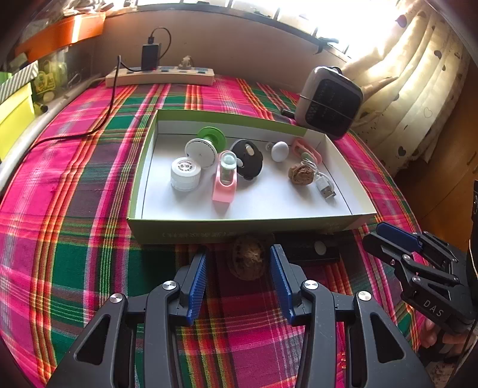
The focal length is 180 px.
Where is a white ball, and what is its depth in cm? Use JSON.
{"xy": [280, 150], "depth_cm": 20.6}
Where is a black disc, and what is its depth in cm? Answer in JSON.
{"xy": [247, 158], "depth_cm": 18.3}
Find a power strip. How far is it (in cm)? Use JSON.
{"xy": [160, 76], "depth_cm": 29.3}
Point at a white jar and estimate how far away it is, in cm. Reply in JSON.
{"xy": [185, 174], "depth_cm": 14.5}
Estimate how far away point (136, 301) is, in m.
0.068
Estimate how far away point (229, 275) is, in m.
0.129
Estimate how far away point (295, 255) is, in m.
0.129
